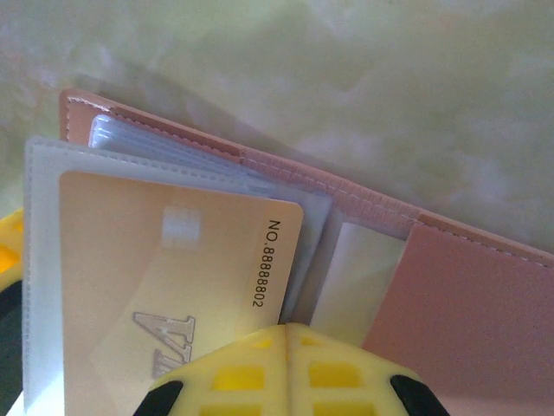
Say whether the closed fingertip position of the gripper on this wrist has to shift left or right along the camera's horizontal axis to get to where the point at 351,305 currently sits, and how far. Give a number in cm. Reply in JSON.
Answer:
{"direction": "right", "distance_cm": 1.7}

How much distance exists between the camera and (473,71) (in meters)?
0.070

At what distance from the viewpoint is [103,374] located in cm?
9.3

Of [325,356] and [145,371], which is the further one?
[145,371]

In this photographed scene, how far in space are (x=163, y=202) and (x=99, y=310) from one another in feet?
0.115

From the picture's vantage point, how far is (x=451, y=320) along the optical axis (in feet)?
0.272

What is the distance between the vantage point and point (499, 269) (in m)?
0.077

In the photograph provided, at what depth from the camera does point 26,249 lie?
0.080 metres

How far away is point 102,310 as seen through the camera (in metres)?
0.087

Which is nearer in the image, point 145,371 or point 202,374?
point 202,374

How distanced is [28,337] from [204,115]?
0.075m

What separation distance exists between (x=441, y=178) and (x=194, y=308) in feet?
0.225

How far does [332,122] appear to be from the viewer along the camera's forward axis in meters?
0.081

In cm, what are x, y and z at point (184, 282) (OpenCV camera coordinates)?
(-2.4, 1.9, 8.5)

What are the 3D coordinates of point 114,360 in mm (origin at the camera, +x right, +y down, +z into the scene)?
(-45, 42, 92)

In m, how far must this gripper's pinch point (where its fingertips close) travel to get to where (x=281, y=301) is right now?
0.013

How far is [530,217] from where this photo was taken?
0.073 meters

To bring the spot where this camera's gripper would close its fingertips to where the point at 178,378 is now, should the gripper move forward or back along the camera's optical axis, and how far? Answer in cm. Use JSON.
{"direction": "back", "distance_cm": 2.8}

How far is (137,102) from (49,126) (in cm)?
3.6

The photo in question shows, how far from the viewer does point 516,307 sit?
78mm

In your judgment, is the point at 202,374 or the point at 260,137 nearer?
the point at 202,374

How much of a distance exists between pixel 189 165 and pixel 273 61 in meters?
0.034

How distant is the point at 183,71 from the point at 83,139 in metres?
0.040

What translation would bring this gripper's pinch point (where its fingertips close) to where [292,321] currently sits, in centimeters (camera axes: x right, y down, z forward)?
(0.2, -0.4, 0.3)

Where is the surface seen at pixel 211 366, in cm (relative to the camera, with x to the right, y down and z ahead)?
(-1.4, 3.3, 7.0)
